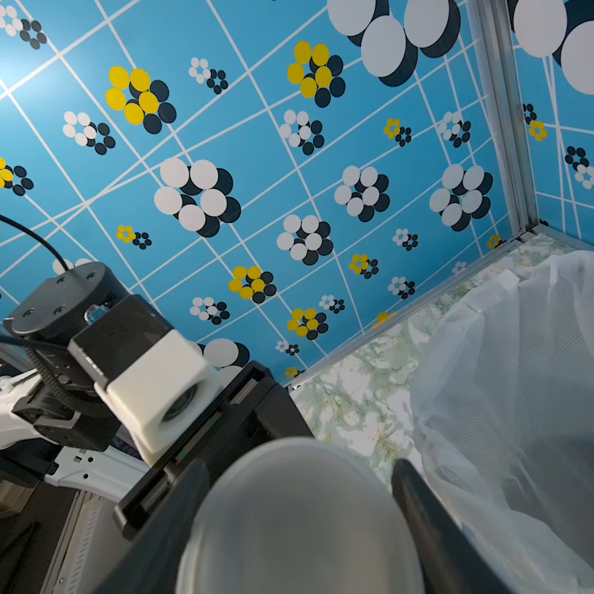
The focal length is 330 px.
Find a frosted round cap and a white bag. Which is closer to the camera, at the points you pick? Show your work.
Frosted round cap: pixel (298, 526), depth ≈ 7.7 cm
White bag: pixel (579, 380), depth ≈ 34.1 cm
Compare the depths: 7.7 < 34.1
Closer to the camera: frosted round cap
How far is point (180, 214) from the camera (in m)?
0.593
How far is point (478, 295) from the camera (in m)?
0.311
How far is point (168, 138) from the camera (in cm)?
53.5
